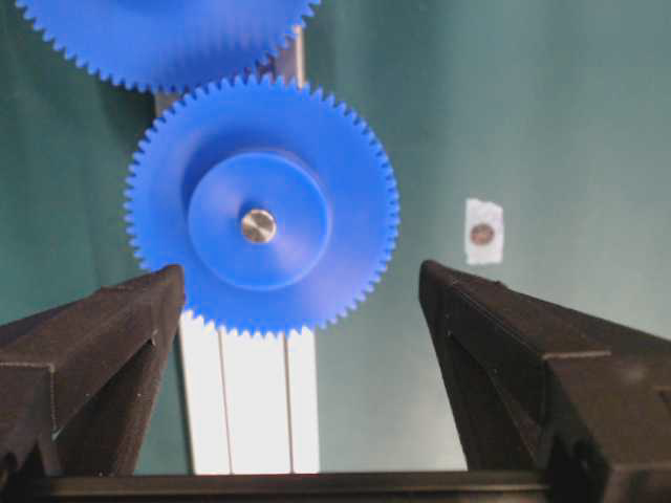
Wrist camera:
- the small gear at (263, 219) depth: 234 millimeters
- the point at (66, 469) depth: 122 millimeters
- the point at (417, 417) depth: 356 millimeters
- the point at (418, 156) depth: 311 millimeters
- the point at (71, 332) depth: 113 millimeters
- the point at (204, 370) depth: 321 millimeters
